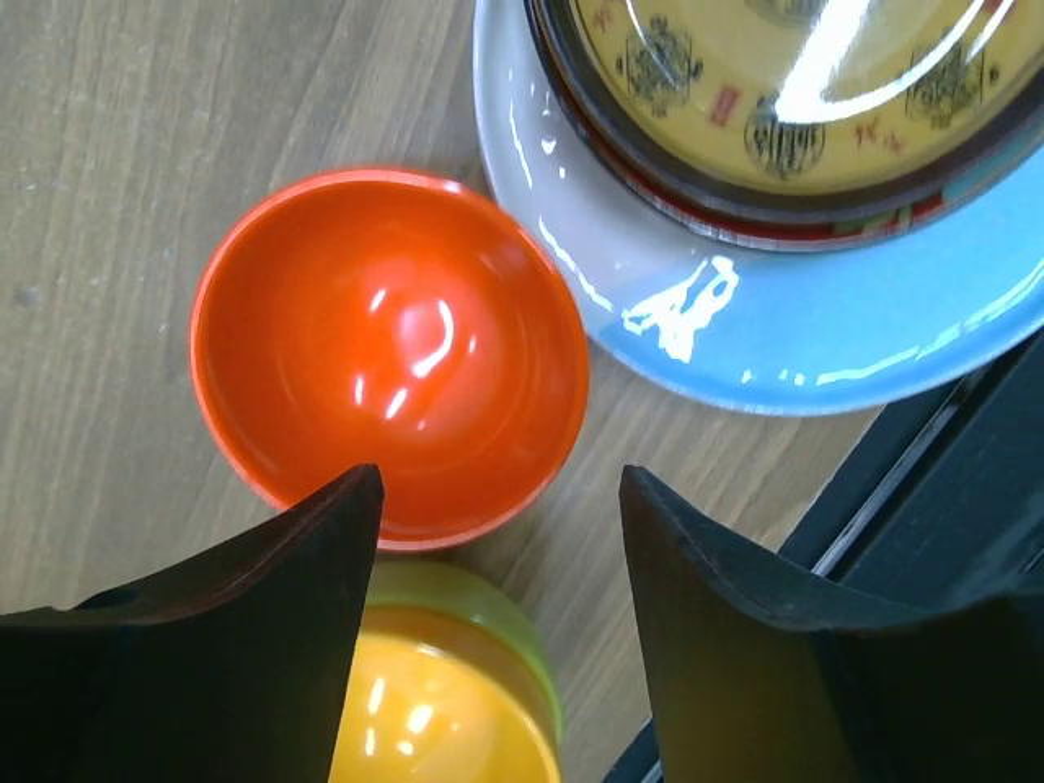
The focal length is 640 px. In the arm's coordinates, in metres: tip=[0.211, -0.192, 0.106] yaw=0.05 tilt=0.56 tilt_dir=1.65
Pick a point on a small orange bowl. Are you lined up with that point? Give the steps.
Small orange bowl: pixel (382, 322)
Spot straight below the gripper: (510, 403)
Gap right in the picture: about -0.040 m
Gap up in the picture: about 0.026 m
Picture right, in the arm's axes = (cos(yaw), sin(yaw)) = (cos(0.05), sin(0.05)) = (0.999, 0.050)
Picture up, in the arm's axes = (-sin(yaw), cos(yaw)) = (-0.050, 0.999)
Move = gap right * picture right + gap up * picture up = -0.040 * (0.999, 0.050) + 0.026 * (-0.050, 0.999) = (-0.041, 0.024) m
Goal = tip + move = (0.211, -0.192) + (-0.041, 0.024) = (0.170, -0.168) m
Distance to move = sqrt((-0.041)^2 + 0.024^2) = 0.048 m
Lined up (within 0.02 m)? 0.048 >= 0.02, so no
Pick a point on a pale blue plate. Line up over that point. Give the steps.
Pale blue plate: pixel (734, 327)
Spot straight below the gripper: (510, 403)
Gap right in the picture: about 0.074 m
Gap up in the picture: about 0.021 m
Picture right, in the arm's axes = (cos(yaw), sin(yaw)) = (cos(0.05), sin(0.05)) = (0.999, 0.050)
Picture up, in the arm's axes = (-sin(yaw), cos(yaw)) = (-0.050, 0.999)
Move = gap right * picture right + gap up * picture up = 0.074 * (0.999, 0.050) + 0.021 * (-0.050, 0.999) = (0.073, 0.025) m
Goal = tip + move = (0.211, -0.192) + (0.073, 0.025) = (0.284, -0.167) m
Distance to move = sqrt(0.073^2 + 0.025^2) = 0.077 m
Lined up before the move (within 0.02 m)? 0.077 >= 0.02, so no
